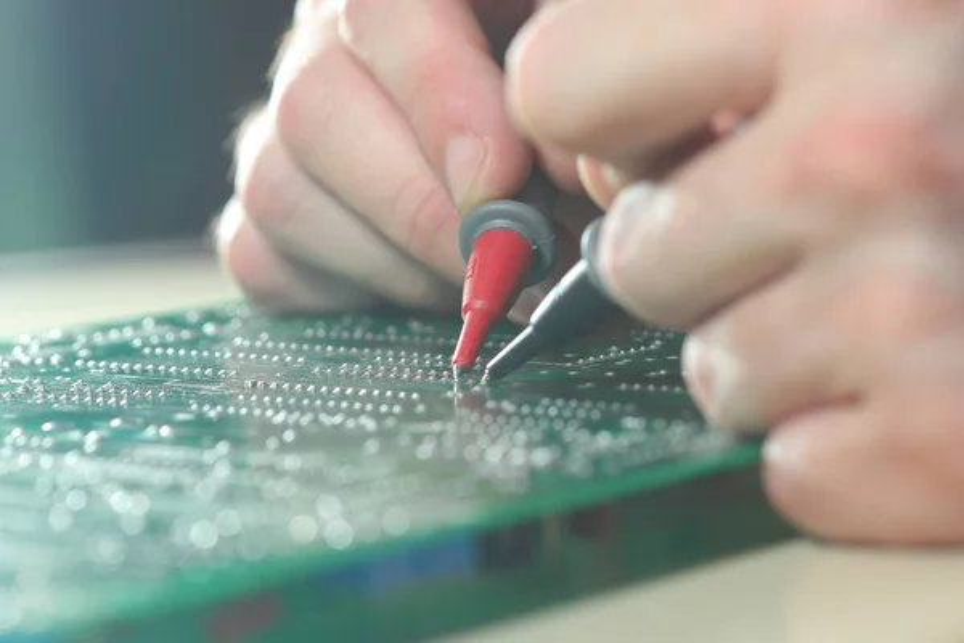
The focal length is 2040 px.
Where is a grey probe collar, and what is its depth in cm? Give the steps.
Pixel: (518, 225)
Endpoints: (468, 214), (555, 251)
Apparent span = sqrt((555 - 468)**2 + (251 - 214)**2) = 95 px
Physical span ~ 1.5 cm
Distance from the camera = focal length * physical span / apparent span = 2040 * 1.5 / 95 = 32.2 cm
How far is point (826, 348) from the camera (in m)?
0.246
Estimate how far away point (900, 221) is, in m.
0.245
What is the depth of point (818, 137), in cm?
24.6
